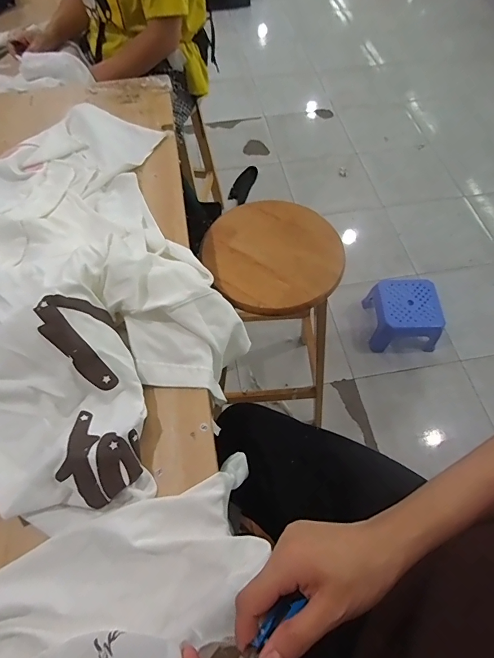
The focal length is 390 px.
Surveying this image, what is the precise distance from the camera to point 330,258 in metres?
0.769

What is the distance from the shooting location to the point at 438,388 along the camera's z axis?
133.8cm

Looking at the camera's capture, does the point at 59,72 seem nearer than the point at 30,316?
No

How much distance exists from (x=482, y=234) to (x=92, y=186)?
1676mm

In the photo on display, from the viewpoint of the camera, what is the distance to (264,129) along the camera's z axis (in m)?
2.109

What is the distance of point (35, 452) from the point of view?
18.14 inches

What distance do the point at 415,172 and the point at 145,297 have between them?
5.857ft

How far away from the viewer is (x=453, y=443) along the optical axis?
4.087 feet

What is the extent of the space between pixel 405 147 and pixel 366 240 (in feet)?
2.160

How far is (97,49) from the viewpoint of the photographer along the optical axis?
106.5 centimetres

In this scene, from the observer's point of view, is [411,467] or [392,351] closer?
[411,467]

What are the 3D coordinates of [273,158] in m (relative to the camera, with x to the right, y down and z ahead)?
(0.133, -0.868, 1.983)

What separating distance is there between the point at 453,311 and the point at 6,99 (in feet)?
5.172

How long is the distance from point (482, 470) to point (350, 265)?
1456mm

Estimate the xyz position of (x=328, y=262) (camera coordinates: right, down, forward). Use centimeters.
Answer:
(15.9, -13.0, 76.4)

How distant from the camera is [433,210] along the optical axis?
5.708 feet

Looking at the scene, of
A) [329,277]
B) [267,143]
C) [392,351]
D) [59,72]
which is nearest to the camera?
[329,277]

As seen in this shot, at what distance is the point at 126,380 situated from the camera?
0.499 m

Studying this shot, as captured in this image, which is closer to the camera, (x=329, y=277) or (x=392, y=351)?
(x=329, y=277)

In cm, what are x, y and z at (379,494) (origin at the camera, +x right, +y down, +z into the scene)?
(18.9, 23.6, 55.7)

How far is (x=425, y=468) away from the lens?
1.229 m

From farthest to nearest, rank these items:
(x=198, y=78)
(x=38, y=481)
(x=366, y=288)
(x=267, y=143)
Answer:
(x=267, y=143) → (x=366, y=288) → (x=198, y=78) → (x=38, y=481)

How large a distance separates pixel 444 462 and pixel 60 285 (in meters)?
1.230
